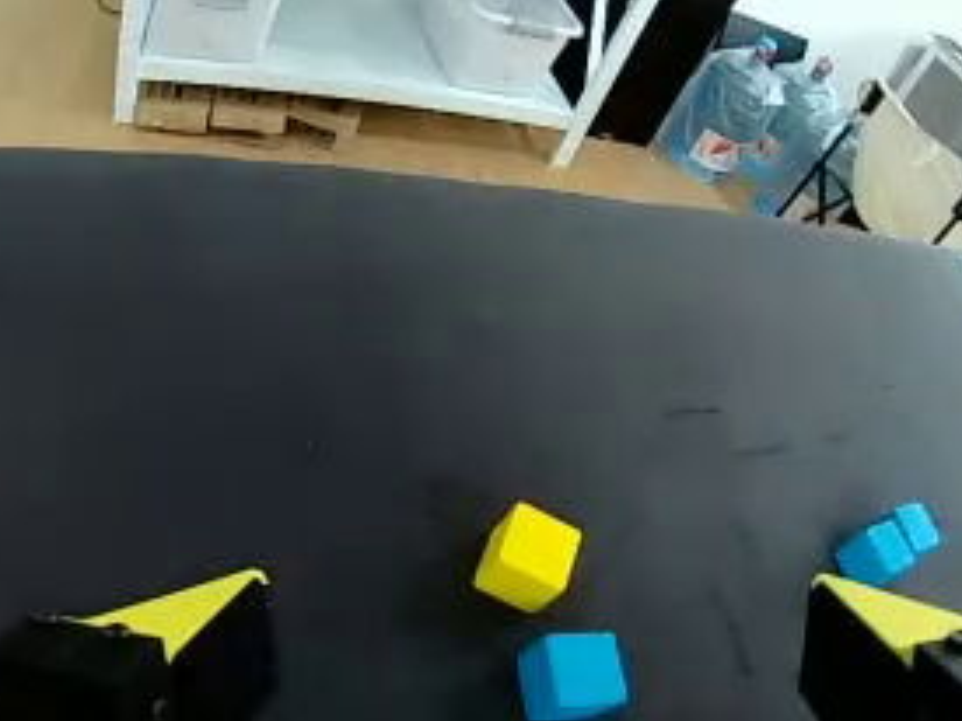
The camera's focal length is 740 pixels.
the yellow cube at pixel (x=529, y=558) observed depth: 27.7 centimetres
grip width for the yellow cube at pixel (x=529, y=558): 3.6 centimetres
